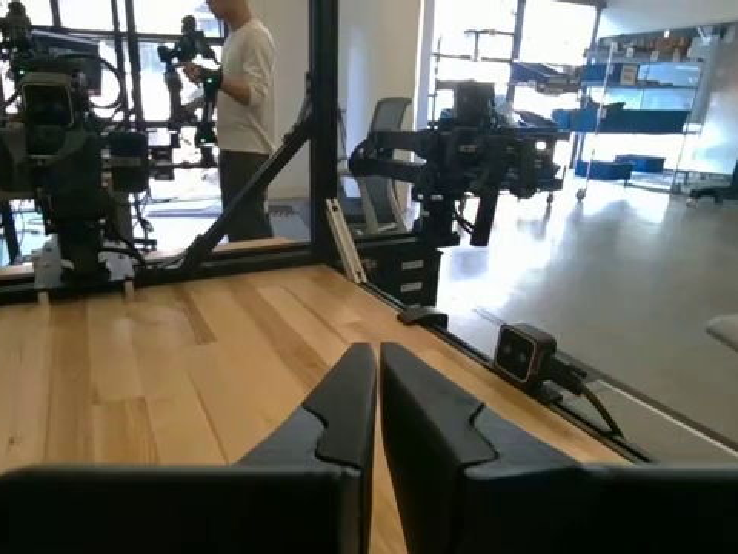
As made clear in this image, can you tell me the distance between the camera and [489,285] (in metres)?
3.288

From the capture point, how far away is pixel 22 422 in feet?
1.291

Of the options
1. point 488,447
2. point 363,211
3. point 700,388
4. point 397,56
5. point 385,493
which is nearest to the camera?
point 488,447

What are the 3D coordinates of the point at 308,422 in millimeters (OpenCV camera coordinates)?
(-9, 20, 69)

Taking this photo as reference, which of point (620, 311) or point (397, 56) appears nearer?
point (620, 311)

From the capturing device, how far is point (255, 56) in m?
2.183

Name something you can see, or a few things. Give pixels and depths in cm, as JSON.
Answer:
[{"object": "person", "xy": [245, 77], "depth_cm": 218.9}]

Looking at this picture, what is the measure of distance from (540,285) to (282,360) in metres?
3.043

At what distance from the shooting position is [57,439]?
0.378 metres

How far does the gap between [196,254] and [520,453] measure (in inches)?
28.57

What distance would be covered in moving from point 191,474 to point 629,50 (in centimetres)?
618.1

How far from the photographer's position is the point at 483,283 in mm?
3316

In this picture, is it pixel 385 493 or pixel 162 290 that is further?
pixel 162 290

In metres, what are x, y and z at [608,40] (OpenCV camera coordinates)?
(2.364, -2.345, 5.117)

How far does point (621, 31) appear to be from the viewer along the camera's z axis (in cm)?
512.5

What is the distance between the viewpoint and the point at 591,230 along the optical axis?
15.373ft

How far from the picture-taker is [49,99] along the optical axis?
493mm

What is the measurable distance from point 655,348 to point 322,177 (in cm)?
233.3
